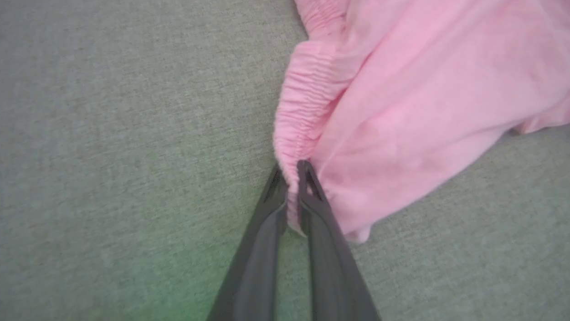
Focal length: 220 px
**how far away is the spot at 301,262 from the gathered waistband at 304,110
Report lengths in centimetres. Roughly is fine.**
That's roughly 7 centimetres.

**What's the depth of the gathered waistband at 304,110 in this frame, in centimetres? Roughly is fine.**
Approximately 11 centimetres.

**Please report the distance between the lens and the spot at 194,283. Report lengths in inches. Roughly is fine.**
Roughly 3 inches from the viewpoint.

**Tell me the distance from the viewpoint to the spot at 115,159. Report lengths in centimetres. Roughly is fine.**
Somewhere near 10 centimetres.

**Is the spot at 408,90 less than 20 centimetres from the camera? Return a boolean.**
True

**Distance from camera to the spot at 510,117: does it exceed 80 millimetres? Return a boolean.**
True

